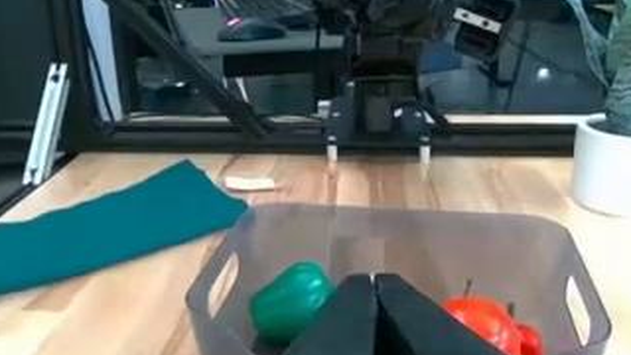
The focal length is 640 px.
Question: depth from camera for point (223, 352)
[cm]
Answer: 30.2 cm

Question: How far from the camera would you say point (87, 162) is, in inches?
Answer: 29.5 in

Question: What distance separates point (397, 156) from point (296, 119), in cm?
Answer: 14.9 cm

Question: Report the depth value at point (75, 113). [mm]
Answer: 768 mm

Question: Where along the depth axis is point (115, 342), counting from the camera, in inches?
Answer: 16.1 in

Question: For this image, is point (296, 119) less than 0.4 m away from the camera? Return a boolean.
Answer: false

